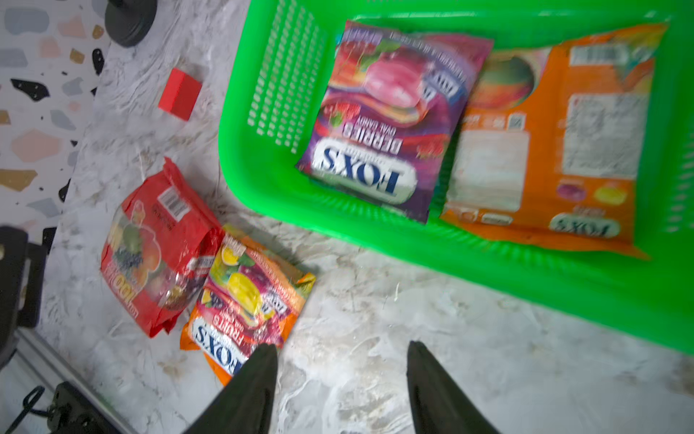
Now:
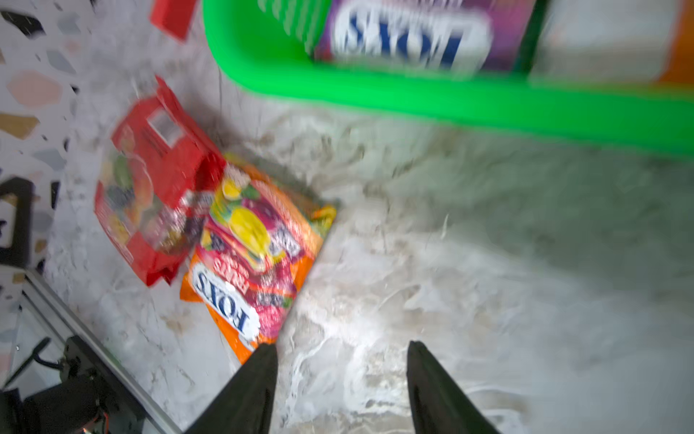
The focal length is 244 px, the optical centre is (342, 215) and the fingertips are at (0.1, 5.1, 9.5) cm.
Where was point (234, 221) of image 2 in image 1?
[232, 284]
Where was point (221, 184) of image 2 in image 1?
[220, 251]
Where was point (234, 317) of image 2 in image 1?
[230, 365]
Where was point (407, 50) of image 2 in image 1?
[364, 177]
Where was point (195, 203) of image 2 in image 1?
[197, 266]
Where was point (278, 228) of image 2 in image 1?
[269, 291]
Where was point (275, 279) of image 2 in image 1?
[266, 333]
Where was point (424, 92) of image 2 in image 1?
[372, 229]
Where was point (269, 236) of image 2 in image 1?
[261, 298]
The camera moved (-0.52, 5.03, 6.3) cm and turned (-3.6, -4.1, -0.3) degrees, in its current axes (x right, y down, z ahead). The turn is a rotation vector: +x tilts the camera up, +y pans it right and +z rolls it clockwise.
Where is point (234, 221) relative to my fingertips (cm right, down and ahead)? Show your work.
Same point in image 1: (232, 284)
Lens distortion: small, but non-square pixels can throw off triangulation
Estimated depth ≈ 23.2 cm
Right of the camera = (x - centre x) * depth / focal length = (234 - 342) * 23.2 / 244 = -10.3 cm
Down from the camera = (y - centre y) * depth / focal length = (221 - 215) * 23.2 / 244 = 0.6 cm
Offset = (right, down, depth) - fingertips = (-10.3, 0.6, 23.2) - (0.1, 5.1, 9.5) = (-10.4, -4.5, 13.7) cm
Would closing now pinch that exact spot? no
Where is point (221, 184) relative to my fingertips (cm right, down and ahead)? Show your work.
Same point in image 1: (220, 251)
Lens distortion: small, but non-square pixels can throw off triangulation
Estimated depth ≈ 24.8 cm
Right of the camera ≈ -12.3 cm
Down from the camera ≈ -3.0 cm
Offset = (right, down, depth) - fingertips = (-12.3, -3.0, 24.8) - (0.1, 5.1, 9.5) = (-12.4, -8.1, 15.3) cm
Would closing now pinch that exact spot? no
